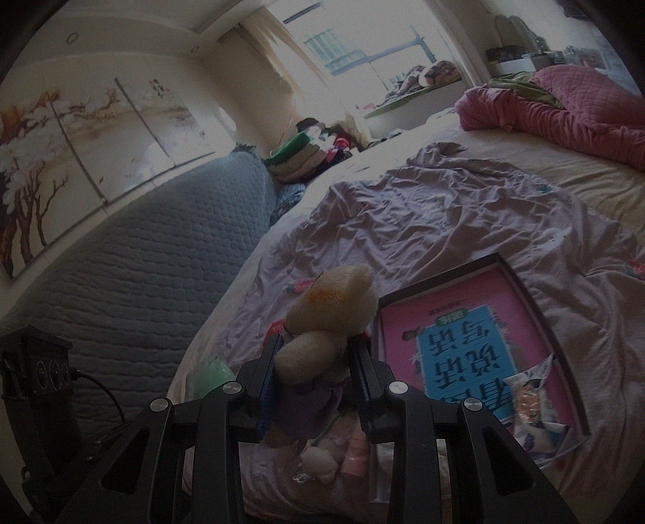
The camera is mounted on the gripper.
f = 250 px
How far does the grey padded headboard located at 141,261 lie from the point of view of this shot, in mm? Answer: about 738 mm
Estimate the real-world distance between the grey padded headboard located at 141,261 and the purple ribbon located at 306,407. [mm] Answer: about 909 mm
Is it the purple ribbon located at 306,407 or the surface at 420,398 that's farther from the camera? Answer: the purple ribbon located at 306,407
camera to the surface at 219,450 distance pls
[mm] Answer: about 49 mm
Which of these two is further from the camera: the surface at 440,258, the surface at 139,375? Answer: the surface at 139,375
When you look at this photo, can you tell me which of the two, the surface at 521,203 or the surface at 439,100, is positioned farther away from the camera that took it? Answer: the surface at 439,100
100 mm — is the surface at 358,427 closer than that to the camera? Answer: nope
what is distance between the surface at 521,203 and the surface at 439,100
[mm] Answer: about 2734 mm
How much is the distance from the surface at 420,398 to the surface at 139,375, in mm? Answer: about 781 mm
